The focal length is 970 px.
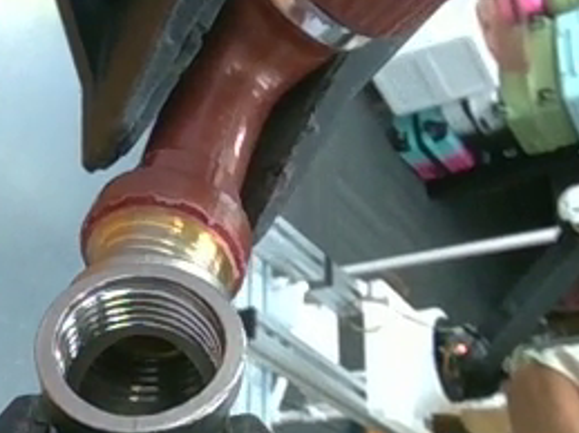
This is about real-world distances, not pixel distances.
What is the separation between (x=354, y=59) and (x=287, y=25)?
0.019 m

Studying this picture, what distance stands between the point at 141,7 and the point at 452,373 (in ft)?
3.058

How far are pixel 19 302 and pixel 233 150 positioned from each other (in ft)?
1.512

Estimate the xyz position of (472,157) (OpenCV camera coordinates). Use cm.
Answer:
(76.0, -24.3, 433.1)

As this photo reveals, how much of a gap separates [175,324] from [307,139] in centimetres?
5.8

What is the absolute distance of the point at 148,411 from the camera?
134 millimetres

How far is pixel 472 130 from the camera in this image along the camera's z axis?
425.2 cm

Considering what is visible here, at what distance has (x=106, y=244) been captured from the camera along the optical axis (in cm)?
14.7

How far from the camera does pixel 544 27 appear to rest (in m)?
4.148

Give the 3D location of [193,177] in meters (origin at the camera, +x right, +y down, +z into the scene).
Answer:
(-0.016, -0.006, 0.158)

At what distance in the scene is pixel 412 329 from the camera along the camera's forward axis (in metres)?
1.075

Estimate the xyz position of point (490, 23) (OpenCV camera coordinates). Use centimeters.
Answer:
(79.2, -77.6, 416.9)

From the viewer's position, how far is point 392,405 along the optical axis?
3.388 feet

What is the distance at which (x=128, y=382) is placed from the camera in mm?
136

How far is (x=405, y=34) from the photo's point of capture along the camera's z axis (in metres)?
0.176

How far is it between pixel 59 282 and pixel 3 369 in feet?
0.286

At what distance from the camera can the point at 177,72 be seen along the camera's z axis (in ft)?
0.549
